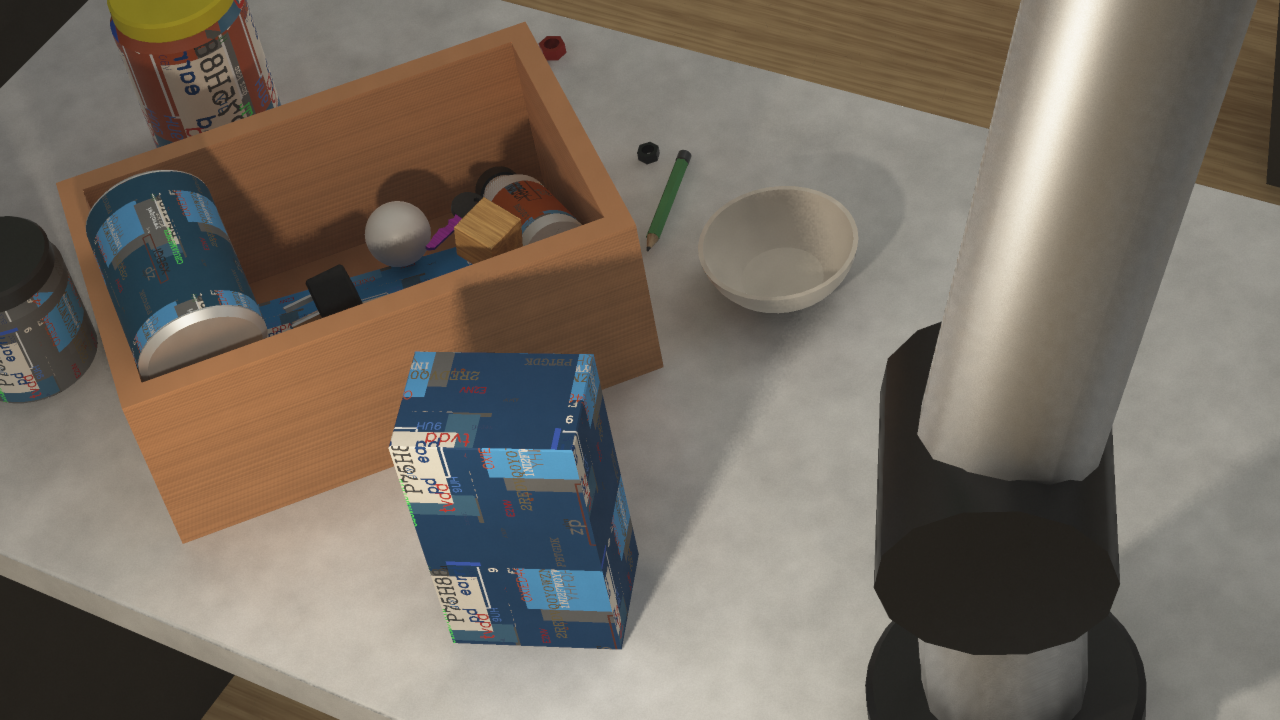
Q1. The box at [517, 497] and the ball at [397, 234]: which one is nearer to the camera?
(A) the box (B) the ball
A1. (A)

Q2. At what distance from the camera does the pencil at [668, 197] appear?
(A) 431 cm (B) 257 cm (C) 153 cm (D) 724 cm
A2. (C)

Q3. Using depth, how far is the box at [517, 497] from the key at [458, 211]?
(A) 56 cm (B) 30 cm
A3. (B)

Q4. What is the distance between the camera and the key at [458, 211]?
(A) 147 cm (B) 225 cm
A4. (A)

